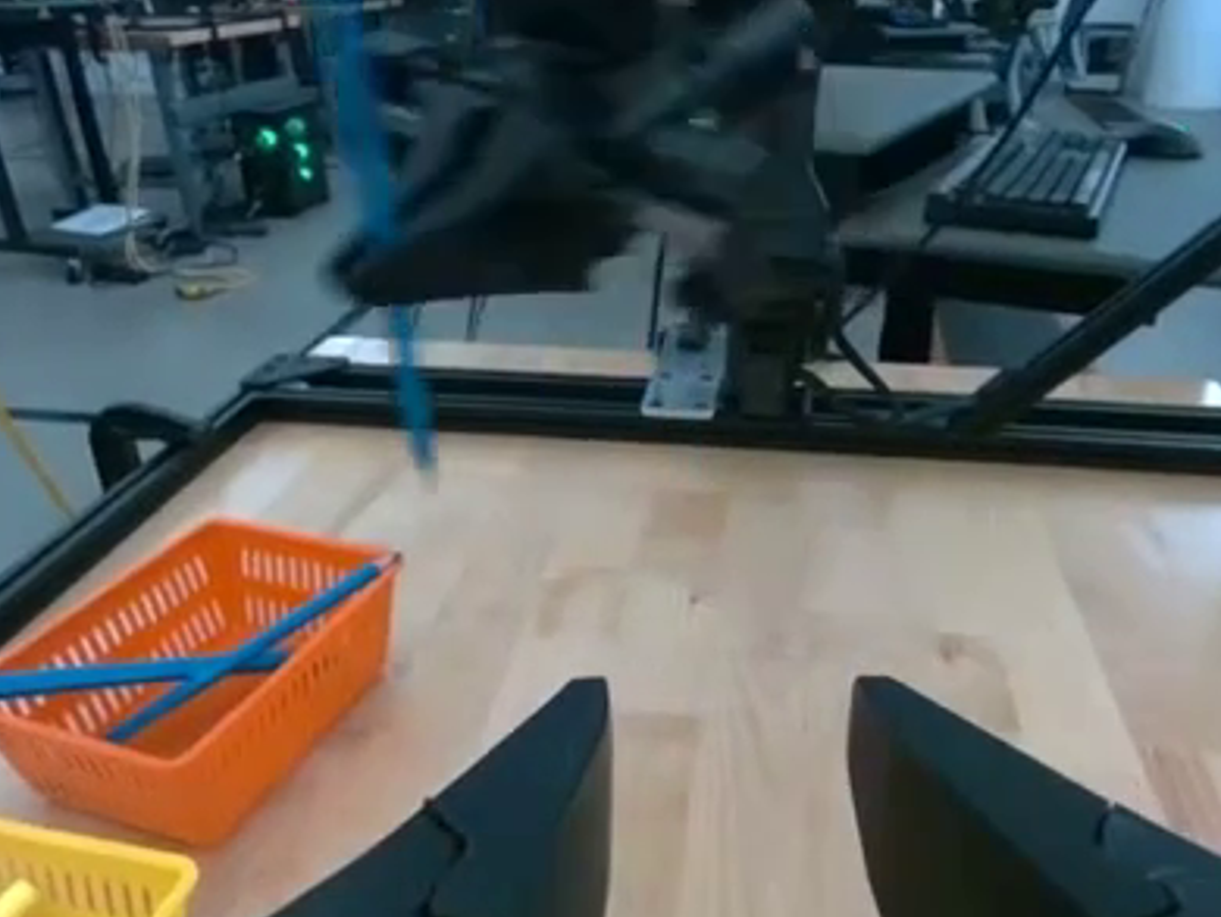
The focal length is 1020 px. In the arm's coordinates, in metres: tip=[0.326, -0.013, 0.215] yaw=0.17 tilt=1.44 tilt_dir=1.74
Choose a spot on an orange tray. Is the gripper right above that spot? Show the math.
Orange tray: at (233, 765)
Spot straight below the gripper: below the picture
Gap right in the picture ≈ -0.163 m
Gap up in the picture ≈ 0.208 m
Picture right, in the arm's axes = (cos(yaw), sin(yaw)) = (cos(0.17), sin(0.17)) = (0.986, 0.169)
Picture up, in the arm's axes = (-sin(yaw), cos(yaw)) = (-0.169, 0.986)
Move = gap right × picture right + gap up × picture up = -0.163 × (0.986, 0.169) + 0.208 × (-0.169, 0.986) = (-0.196, 0.178) m
Goal = tip + move = (0.326, -0.013) + (-0.196, 0.178) = (0.130, 0.165) m
Distance to move = √((-0.196)² + 0.178²) = 0.265 m
Lined up (within 0.02 m)? 0.265 ≥ 0.02, so no
